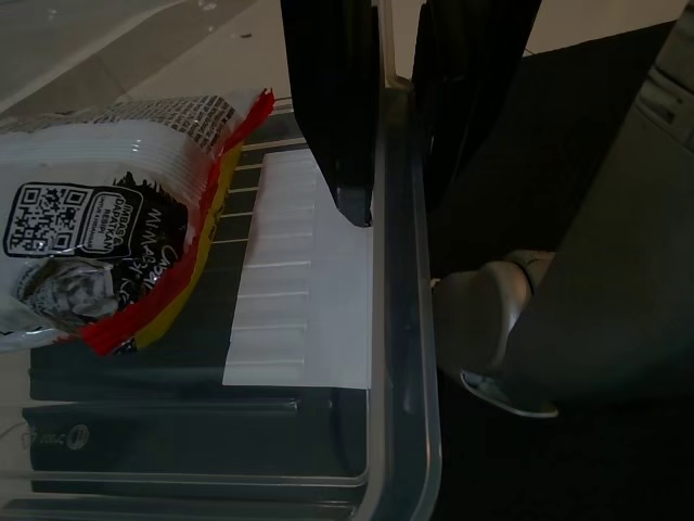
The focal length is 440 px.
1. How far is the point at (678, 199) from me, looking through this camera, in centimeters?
I'd estimate 17.9cm.
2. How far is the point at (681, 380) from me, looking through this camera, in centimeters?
I'd estimate 23.4cm.
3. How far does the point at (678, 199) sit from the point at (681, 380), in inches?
Somewhere around 4.5in.
